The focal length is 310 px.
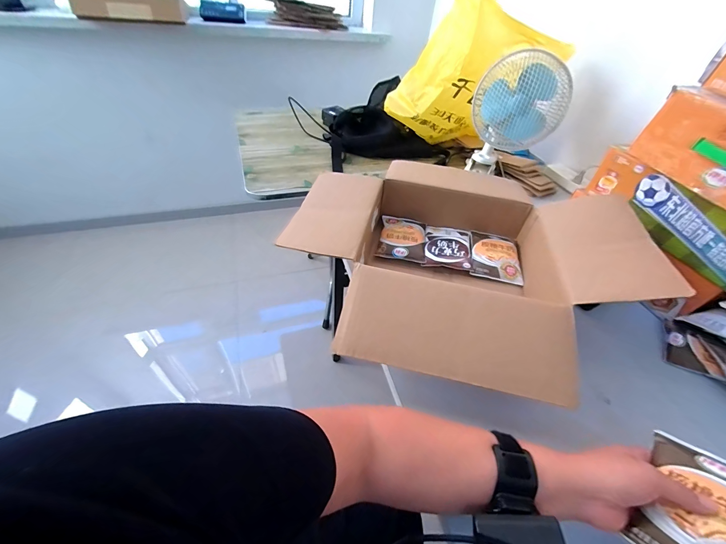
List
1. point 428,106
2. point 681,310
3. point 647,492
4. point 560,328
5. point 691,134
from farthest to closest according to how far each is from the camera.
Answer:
point 428,106, point 681,310, point 691,134, point 560,328, point 647,492

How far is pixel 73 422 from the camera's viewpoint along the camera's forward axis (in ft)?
0.528

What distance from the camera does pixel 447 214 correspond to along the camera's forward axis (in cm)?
67.7

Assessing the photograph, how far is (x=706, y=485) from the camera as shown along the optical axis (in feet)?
0.966

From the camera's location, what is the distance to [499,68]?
0.723m

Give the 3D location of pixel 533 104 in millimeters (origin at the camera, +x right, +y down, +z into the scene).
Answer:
(409, -403, 732)

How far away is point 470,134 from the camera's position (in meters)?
1.024

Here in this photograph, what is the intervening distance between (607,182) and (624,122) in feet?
1.334

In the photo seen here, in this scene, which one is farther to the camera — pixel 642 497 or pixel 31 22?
pixel 31 22

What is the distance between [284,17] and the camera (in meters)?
1.302

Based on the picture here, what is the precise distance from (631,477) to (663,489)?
0.098 ft

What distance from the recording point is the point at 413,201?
26.39 inches

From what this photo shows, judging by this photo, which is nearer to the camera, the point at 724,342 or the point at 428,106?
the point at 724,342

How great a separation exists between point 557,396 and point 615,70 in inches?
38.60

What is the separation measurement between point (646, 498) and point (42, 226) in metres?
2.442

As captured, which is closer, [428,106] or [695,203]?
[695,203]

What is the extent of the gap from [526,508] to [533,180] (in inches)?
32.04

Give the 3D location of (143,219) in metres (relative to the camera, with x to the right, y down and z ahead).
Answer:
(-1.360, -0.327, 1.895)

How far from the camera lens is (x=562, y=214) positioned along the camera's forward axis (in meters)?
0.545

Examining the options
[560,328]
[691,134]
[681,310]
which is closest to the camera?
[560,328]

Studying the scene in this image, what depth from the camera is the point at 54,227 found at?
5.491 ft

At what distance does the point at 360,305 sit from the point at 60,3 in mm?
1411

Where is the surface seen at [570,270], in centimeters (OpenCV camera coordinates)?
(31.5, -0.2, 46.2)
